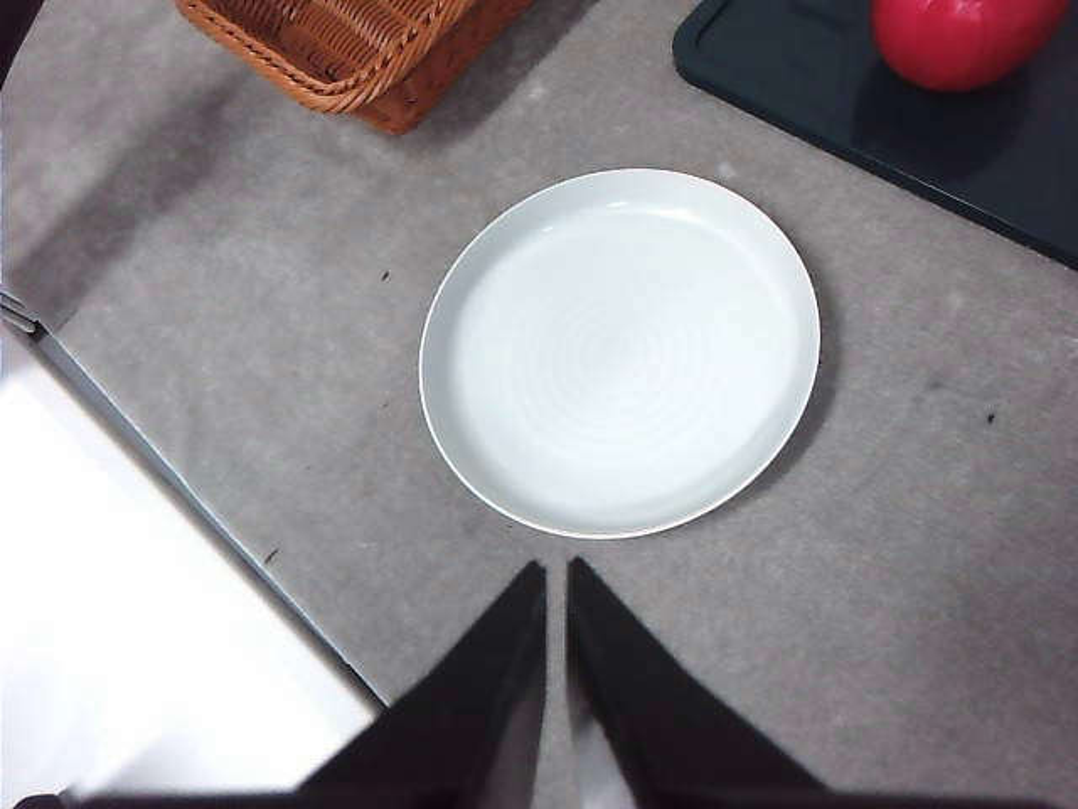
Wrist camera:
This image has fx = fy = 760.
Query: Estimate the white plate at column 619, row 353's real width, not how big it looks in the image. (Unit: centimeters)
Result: ~18.5 centimetres
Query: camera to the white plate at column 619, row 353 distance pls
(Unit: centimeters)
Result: ~36.2 centimetres
